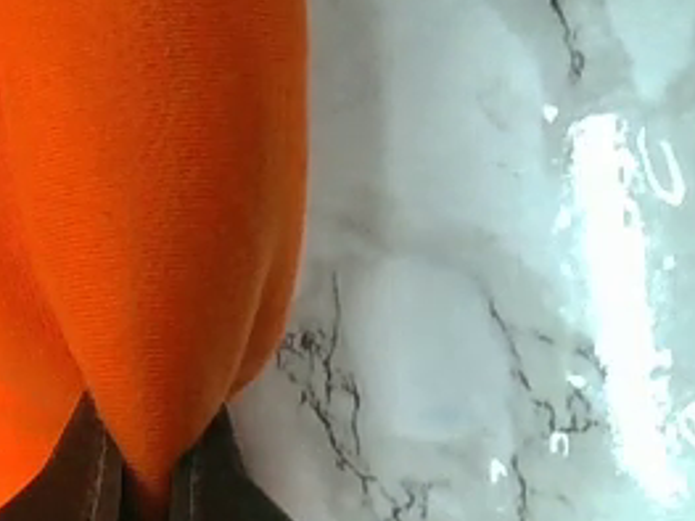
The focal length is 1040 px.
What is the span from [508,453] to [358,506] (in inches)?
1.12

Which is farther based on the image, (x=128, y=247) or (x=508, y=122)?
(x=508, y=122)

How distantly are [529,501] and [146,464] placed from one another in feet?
0.321

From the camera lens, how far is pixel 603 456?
0.619 feet

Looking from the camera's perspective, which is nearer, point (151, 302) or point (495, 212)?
point (151, 302)

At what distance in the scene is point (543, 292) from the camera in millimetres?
184

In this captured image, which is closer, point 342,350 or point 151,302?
point 151,302

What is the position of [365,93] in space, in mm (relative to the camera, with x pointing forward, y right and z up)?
(177, 3, 28)

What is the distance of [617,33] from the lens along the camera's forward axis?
0.581 ft

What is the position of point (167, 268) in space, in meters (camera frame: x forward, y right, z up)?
(0.118, -0.021, -0.001)

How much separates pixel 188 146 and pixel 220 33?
1.4cm

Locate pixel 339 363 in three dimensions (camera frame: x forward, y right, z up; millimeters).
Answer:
(185, -2, -18)

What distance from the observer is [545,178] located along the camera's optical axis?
0.593 feet

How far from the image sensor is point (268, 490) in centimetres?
18.8

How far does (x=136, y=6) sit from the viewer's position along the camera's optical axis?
0.120 meters

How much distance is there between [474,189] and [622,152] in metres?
0.025

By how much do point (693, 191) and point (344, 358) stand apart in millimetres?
65

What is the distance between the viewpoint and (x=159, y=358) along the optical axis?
0.385 ft

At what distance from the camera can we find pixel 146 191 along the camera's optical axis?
0.118m

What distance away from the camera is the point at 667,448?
0.620ft

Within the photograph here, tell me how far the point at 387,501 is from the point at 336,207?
0.178 ft
